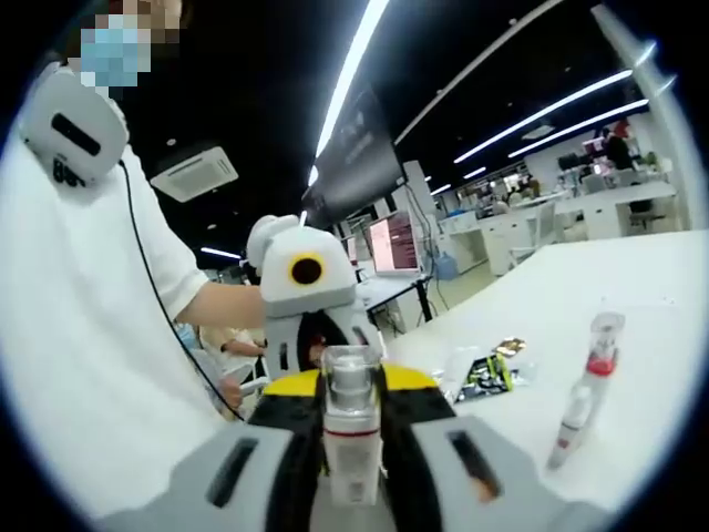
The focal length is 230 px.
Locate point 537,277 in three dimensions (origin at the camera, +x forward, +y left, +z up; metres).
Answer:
(0.625, -0.652, -0.045)

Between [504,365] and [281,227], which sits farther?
[504,365]

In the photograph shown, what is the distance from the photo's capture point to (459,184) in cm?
485.9

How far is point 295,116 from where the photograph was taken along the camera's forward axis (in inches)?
87.06

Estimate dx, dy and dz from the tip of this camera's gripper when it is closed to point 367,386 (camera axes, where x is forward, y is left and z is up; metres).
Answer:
(-0.027, 0.004, -0.003)

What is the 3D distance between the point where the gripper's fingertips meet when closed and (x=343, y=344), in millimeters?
47

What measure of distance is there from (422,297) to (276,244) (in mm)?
856

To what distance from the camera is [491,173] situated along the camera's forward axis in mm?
4518

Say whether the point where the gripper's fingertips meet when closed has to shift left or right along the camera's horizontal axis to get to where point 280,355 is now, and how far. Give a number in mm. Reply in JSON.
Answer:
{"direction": "left", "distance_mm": 63}

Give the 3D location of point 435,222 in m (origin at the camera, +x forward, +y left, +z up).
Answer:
(3.852, -1.465, 0.747)

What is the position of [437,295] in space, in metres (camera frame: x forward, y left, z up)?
(3.114, -1.194, -0.432)

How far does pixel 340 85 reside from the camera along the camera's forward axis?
1.722 metres

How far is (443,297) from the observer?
2.900 m

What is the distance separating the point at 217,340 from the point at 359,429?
5.052ft

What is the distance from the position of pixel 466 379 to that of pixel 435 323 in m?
0.321

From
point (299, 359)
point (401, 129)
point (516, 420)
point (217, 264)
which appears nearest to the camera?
point (299, 359)

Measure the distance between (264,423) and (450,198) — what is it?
18.334 feet

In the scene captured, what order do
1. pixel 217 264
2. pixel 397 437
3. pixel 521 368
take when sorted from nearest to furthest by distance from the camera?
1. pixel 397 437
2. pixel 521 368
3. pixel 217 264

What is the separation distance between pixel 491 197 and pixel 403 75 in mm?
3489

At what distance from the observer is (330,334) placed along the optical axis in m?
0.187

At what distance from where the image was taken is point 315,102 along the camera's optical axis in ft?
6.810

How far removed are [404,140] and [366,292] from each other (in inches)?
157.21

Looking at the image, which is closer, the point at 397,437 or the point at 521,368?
the point at 397,437

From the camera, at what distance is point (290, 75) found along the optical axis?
5.117 ft

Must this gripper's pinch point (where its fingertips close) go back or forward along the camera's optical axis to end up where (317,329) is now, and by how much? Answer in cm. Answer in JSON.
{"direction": "forward", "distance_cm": 6.7}

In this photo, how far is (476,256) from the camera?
3607 mm

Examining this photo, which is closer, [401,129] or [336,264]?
[336,264]
